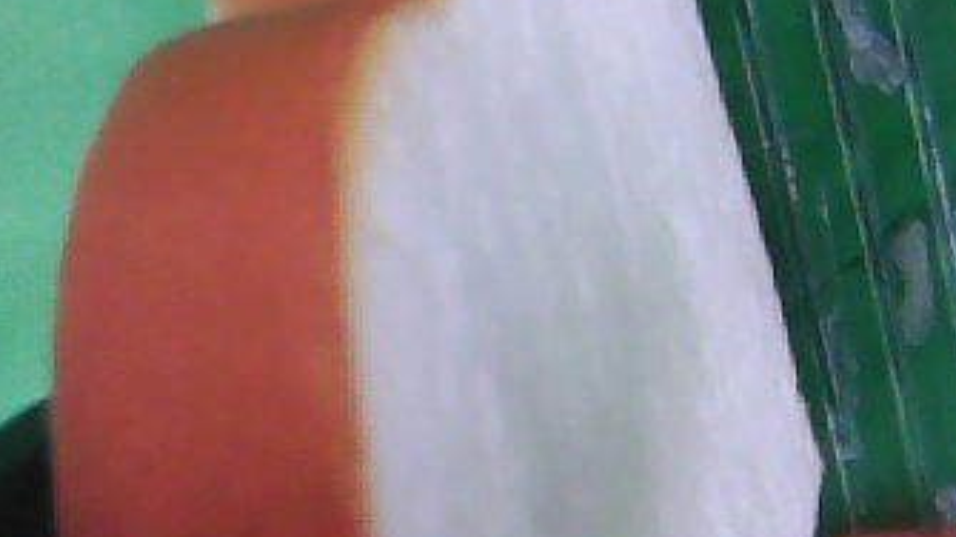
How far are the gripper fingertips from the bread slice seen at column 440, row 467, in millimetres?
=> 44 millimetres
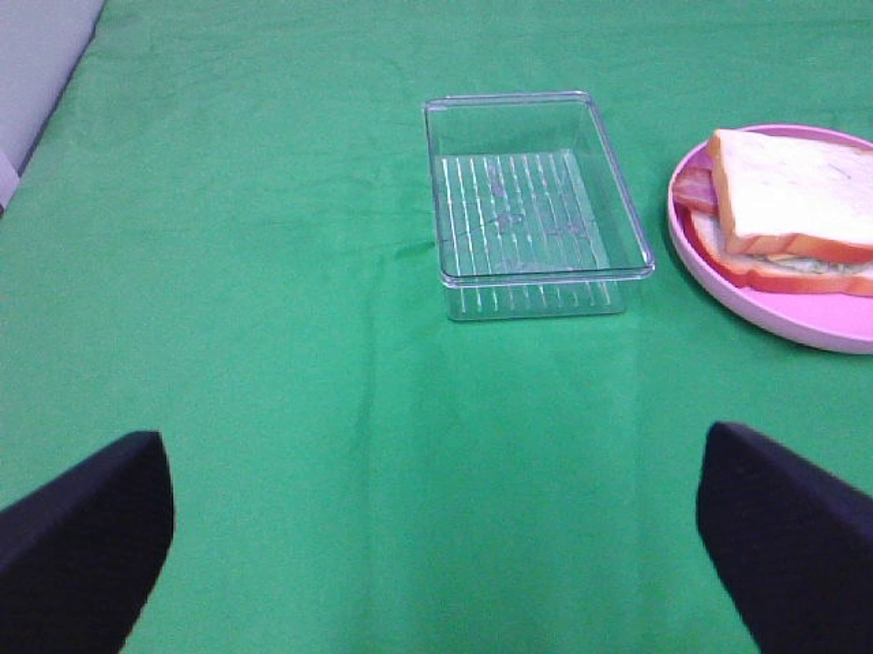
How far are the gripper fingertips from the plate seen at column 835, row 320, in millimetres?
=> 415 millimetres
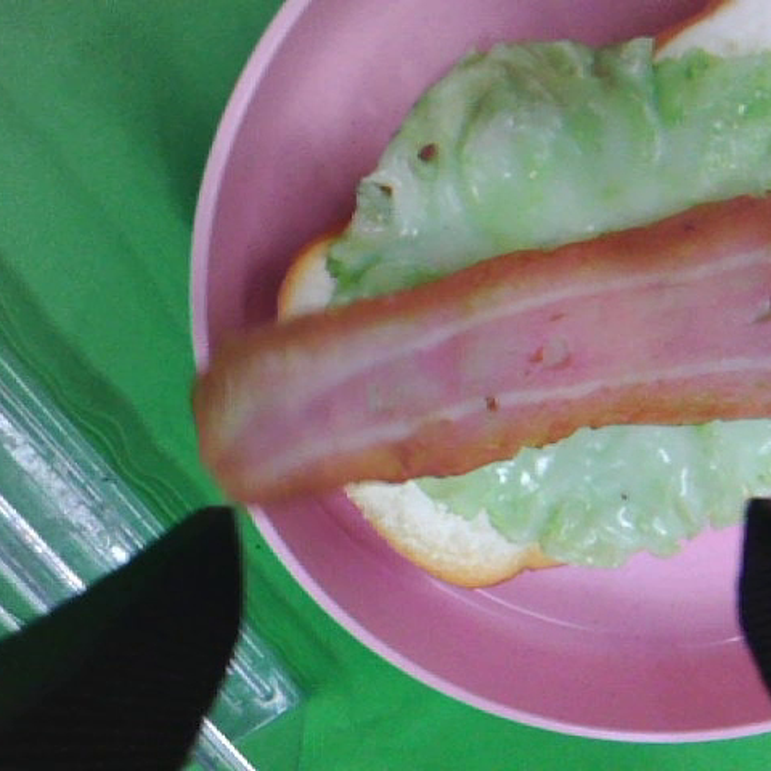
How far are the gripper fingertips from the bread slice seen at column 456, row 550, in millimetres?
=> 75 millimetres
